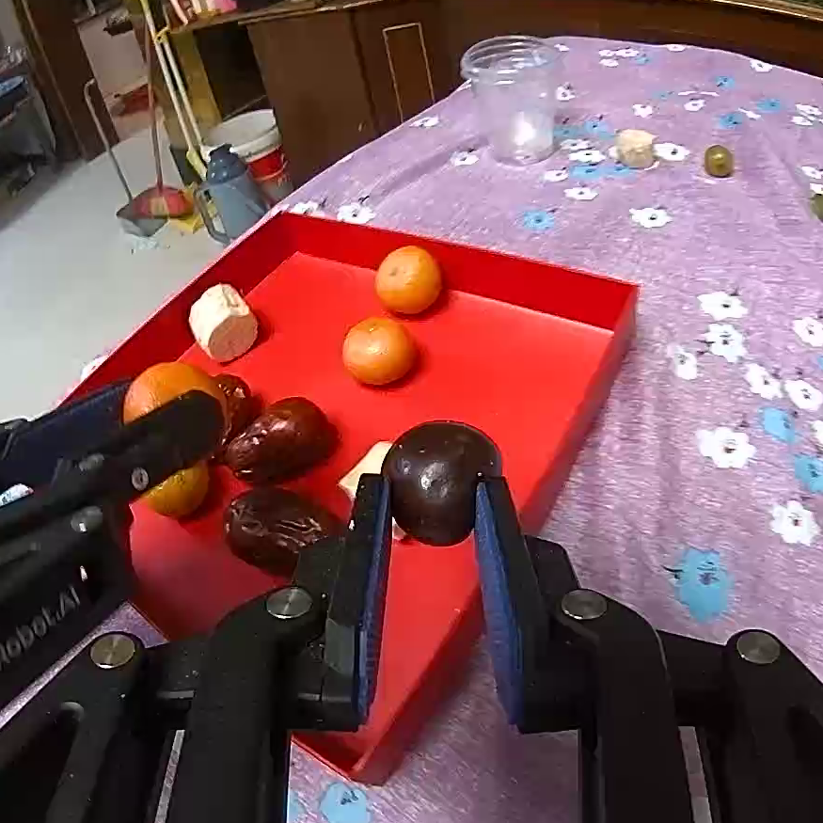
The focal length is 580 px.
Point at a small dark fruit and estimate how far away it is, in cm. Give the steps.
Location: (435, 463)
Opposite edges: (408, 533), (463, 424)
Size in the image = sqrt((463 - 408)^2 + (533 - 424)^2) = 122 px
Actual size: about 2.7 cm
Distance from the camera = focal length * actual size / size in the image = 580 * 2.7 / 122 = 12.8 cm
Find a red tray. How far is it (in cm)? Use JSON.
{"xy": [525, 343], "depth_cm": 28.6}
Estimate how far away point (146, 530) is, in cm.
23.4
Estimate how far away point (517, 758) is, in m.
0.149
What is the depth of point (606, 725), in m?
0.054
